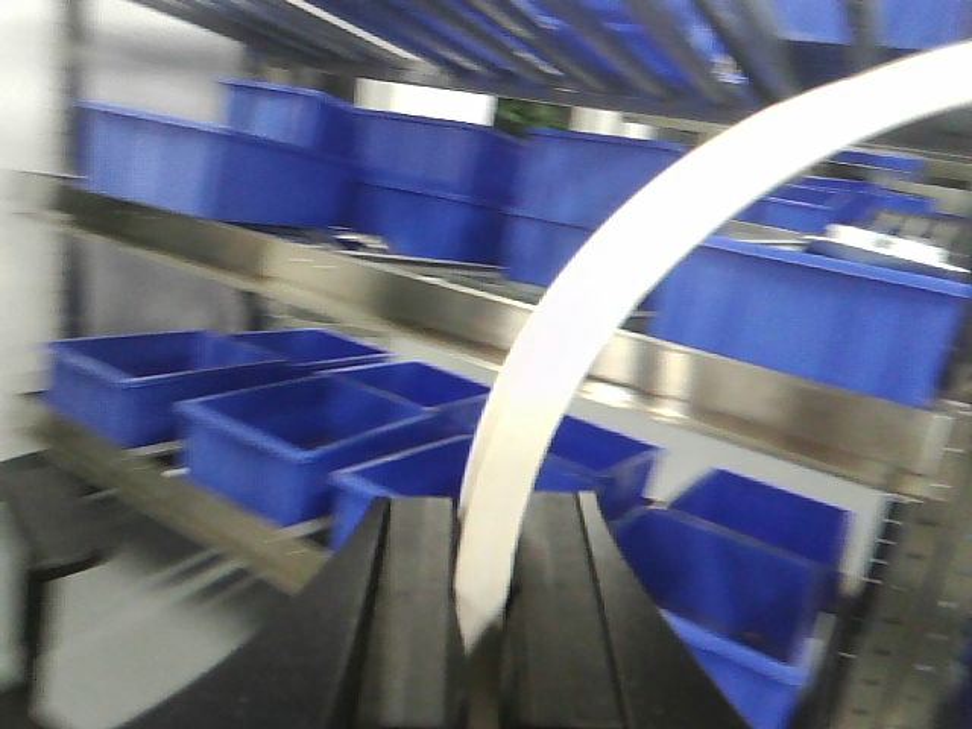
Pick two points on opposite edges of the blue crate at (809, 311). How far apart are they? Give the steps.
Real size ~ 14.8 cm
Endpoints: (793, 373), (824, 257)
Size in the image = sqrt((824 - 793)**2 + (373 - 257)**2) = 120 px
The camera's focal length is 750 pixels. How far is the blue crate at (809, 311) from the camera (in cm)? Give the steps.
Distance from the camera = focal length * real size / size in the image = 750 * 14.8 / 120 = 92.5 cm
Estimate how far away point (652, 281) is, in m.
0.093
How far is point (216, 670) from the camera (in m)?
0.068
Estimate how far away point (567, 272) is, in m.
0.097
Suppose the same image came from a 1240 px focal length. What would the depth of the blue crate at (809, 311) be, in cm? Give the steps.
Distance from the camera = focal length * real size / size in the image = 1240 * 14.8 / 120 = 152.9 cm
